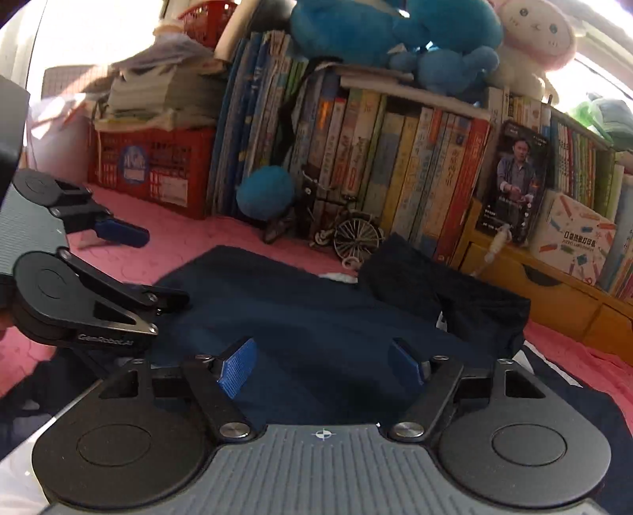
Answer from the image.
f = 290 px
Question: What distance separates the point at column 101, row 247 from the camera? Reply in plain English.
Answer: Along the camera's viewing axis, the point at column 101, row 247 is 0.282 metres out.

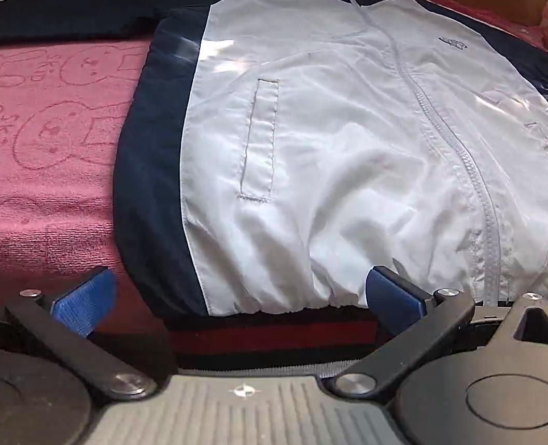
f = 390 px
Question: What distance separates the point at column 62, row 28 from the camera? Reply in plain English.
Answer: Along the camera's viewing axis, the point at column 62, row 28 is 0.320 metres out.

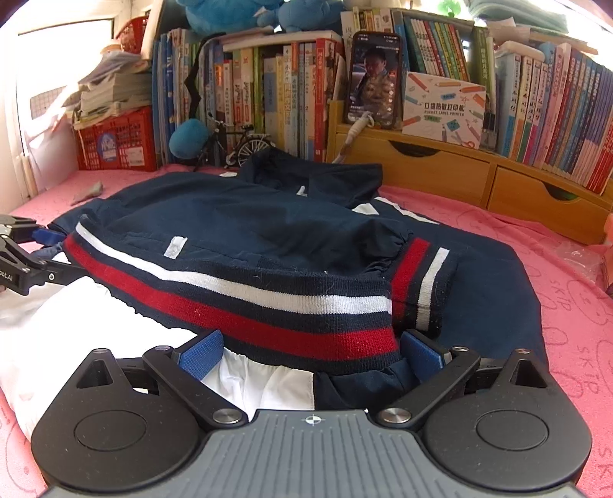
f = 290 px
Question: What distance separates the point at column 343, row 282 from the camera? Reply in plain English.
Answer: Along the camera's viewing axis, the point at column 343, row 282 is 0.132 metres out.

